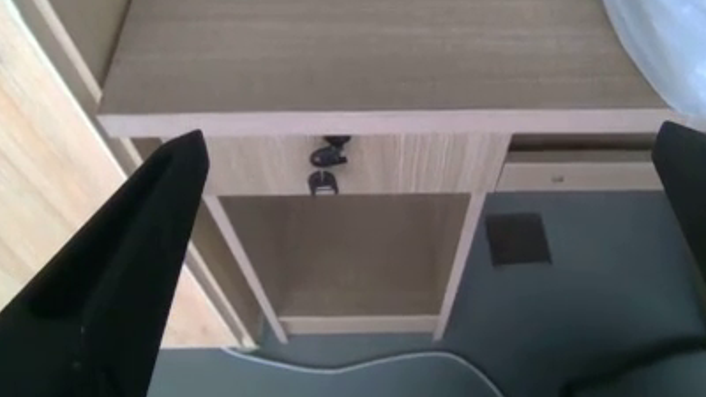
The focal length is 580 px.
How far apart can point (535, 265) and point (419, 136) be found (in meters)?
0.737

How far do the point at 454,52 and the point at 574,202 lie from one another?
0.839 m

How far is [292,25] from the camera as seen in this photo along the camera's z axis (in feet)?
1.540

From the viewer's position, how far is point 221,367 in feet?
3.448

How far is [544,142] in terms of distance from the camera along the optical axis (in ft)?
1.715

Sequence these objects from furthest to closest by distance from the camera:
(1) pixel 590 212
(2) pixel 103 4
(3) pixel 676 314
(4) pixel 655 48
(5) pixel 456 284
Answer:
(1) pixel 590 212, (3) pixel 676 314, (5) pixel 456 284, (2) pixel 103 4, (4) pixel 655 48

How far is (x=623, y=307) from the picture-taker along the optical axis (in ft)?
3.533

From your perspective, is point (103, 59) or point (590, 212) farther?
point (590, 212)

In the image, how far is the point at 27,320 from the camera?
0.081 m

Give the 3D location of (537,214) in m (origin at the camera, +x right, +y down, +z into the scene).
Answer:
(0.374, 0.033, 1.167)

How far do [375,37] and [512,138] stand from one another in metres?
0.160

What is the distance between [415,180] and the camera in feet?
1.766

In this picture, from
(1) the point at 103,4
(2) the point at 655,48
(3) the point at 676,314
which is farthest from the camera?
(3) the point at 676,314

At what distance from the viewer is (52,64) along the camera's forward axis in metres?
0.397

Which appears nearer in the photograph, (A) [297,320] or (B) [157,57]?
(B) [157,57]

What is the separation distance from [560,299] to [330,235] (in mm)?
450

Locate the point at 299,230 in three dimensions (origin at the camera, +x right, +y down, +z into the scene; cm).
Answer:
(-9.4, 5.6, 103.4)

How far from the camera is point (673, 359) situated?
103.0cm

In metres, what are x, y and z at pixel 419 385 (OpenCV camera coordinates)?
(0.116, 0.325, 1.021)

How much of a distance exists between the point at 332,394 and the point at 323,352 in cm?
7.5

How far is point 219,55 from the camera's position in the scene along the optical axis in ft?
1.489

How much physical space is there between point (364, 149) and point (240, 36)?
0.135 meters

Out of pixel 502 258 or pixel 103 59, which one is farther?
pixel 502 258
